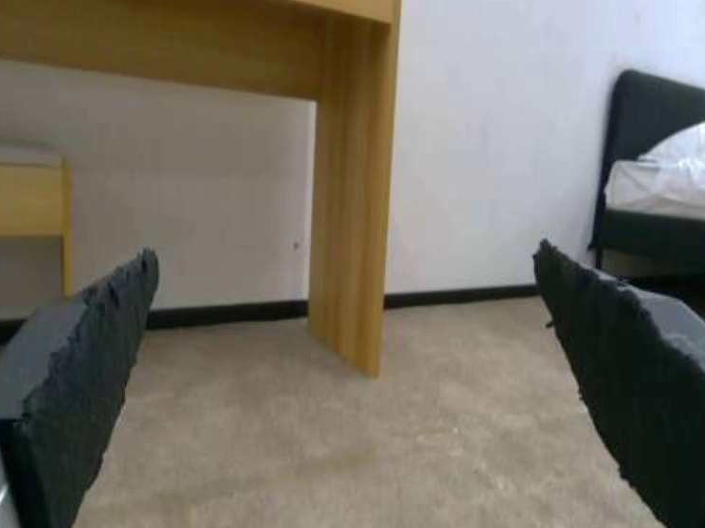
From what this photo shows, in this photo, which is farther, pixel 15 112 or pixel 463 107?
pixel 463 107

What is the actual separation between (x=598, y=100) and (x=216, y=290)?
1835 millimetres

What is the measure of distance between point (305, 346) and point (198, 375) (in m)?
0.341

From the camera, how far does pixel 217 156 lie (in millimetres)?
1411

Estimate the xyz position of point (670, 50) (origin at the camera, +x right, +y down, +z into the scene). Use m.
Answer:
(1.546, -0.783, 2.425)

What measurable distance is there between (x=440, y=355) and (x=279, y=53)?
82.2 cm

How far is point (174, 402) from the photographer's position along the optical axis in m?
0.989

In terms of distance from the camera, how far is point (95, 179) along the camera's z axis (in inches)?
49.04

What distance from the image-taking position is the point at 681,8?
7.945ft

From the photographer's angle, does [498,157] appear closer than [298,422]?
No

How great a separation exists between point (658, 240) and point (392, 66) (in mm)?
1632

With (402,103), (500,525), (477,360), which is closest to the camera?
(500,525)

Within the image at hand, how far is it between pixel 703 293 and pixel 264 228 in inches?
76.80

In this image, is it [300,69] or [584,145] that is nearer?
[300,69]

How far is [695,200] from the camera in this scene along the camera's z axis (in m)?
2.012

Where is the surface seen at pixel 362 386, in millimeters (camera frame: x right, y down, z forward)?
(21, 230, 1171)

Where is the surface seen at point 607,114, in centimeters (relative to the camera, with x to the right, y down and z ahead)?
(116.9, -51.8, 226.1)

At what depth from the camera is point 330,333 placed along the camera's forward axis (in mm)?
1384

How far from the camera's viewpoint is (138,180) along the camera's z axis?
1.303m

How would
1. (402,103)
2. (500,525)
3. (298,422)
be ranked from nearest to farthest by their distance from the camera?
(500,525), (298,422), (402,103)

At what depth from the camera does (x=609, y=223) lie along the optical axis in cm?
233.3

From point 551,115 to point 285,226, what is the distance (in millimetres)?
1261

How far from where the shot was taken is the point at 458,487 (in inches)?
33.21
